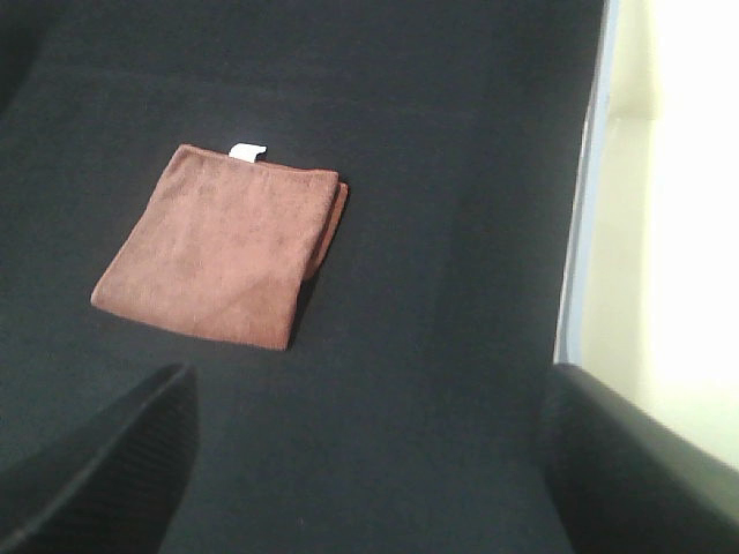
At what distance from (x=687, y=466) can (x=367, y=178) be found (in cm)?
44.6

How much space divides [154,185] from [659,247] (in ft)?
1.437

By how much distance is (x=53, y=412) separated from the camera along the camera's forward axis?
18.12 inches

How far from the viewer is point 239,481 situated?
0.414 m

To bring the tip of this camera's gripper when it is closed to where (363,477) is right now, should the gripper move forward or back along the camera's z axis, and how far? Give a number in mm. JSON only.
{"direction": "forward", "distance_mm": 283}

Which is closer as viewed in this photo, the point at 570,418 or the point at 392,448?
the point at 570,418

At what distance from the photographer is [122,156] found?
563 mm

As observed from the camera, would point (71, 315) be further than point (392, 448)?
Yes

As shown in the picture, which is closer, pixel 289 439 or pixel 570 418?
pixel 570 418

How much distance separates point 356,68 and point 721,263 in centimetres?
36.0

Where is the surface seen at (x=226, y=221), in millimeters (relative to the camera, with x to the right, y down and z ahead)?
(-124, -32, 502)

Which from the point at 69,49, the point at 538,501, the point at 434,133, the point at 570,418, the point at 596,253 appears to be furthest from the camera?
the point at 69,49

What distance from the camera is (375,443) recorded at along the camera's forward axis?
1.352ft

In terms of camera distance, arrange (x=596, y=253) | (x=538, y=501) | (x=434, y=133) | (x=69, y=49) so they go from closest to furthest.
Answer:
(x=538, y=501) < (x=596, y=253) < (x=434, y=133) < (x=69, y=49)

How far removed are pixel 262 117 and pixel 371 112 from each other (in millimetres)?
106

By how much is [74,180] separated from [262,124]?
18.9cm

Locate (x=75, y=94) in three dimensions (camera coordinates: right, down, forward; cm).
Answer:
(-30.7, -17.1, 60.9)

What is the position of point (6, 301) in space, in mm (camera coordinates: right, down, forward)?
(-318, 39, 511)

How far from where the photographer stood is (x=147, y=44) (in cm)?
62.6

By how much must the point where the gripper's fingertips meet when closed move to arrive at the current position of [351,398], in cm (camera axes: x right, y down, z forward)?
(-1.4, 7.4, 30.8)

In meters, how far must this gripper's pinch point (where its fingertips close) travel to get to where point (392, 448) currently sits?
0.307

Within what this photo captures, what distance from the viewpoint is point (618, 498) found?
9.0 cm

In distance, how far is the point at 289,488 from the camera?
407 millimetres

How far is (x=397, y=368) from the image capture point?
1.423ft

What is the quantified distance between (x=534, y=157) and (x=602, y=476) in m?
0.432

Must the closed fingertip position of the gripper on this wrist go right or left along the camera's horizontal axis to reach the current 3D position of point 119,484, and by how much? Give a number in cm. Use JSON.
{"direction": "left", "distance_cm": 3.7}

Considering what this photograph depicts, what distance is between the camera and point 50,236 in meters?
0.535
